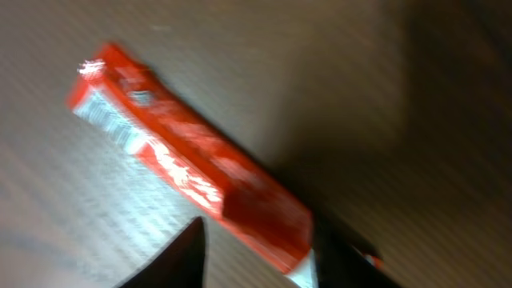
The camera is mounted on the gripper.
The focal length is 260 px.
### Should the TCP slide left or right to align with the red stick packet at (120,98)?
Left for the red stick packet at (120,98).

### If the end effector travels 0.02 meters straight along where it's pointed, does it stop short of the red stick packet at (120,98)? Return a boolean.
True

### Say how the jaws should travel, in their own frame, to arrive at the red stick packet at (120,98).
It's 0.055 meters to the left, 0.043 meters up and 0.032 meters forward in the gripper's frame.

